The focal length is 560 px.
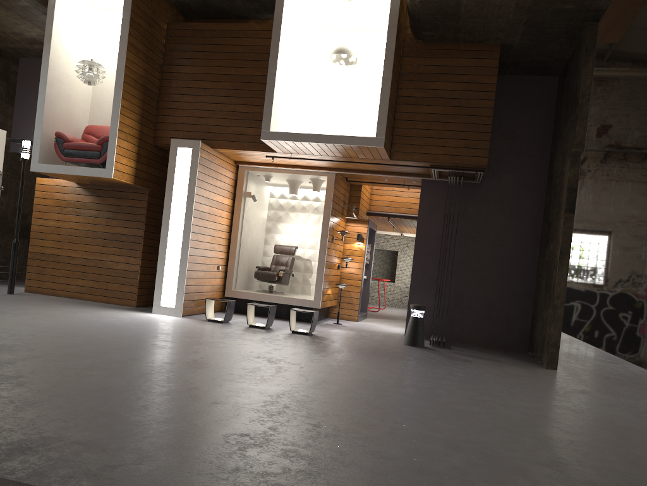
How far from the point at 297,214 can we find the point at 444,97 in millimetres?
4687

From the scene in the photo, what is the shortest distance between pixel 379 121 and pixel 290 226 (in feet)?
15.6

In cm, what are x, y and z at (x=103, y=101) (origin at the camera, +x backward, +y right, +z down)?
(-1074, -423, -325)

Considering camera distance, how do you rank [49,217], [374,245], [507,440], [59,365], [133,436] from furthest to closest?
[374,245] → [49,217] → [59,365] → [507,440] → [133,436]

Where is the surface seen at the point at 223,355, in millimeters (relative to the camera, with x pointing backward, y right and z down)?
(-6447, -1154, 970)

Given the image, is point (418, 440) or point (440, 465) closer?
point (440, 465)

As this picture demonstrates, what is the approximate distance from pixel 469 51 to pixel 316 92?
2.90 meters

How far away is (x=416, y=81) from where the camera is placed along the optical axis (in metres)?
9.41

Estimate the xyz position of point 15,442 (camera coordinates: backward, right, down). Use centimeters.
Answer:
(-304, -168, 93)

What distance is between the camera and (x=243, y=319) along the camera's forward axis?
34.6 ft

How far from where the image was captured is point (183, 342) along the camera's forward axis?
708 cm

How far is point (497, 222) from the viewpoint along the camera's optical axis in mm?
10431

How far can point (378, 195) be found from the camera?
13.9m

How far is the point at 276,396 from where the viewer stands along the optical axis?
4.75 metres

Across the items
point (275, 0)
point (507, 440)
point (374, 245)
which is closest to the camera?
point (507, 440)

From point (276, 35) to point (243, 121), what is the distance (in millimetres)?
1684

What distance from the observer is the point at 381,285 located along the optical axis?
20.3 m

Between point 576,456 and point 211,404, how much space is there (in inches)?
106

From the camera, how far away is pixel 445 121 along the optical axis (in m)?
9.29

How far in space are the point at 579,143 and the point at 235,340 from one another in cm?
567

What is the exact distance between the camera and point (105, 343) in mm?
6374

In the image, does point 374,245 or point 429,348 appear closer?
point 429,348

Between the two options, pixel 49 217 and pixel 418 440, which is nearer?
pixel 418 440
